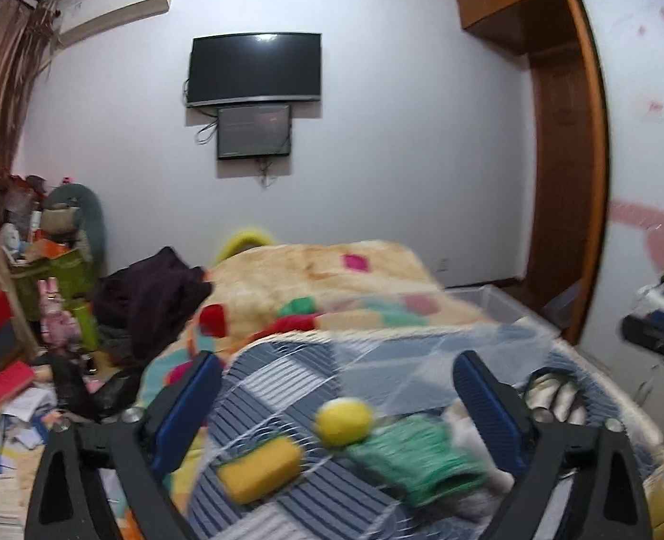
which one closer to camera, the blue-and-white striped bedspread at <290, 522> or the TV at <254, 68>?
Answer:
blue-and-white striped bedspread
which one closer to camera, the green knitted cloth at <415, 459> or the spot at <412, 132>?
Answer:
green knitted cloth at <415, 459>
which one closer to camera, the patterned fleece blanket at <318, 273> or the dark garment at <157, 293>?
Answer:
dark garment
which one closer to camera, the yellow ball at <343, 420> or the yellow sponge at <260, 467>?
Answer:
yellow sponge
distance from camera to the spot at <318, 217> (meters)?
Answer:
1.640
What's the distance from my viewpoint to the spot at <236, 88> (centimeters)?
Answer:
125.3
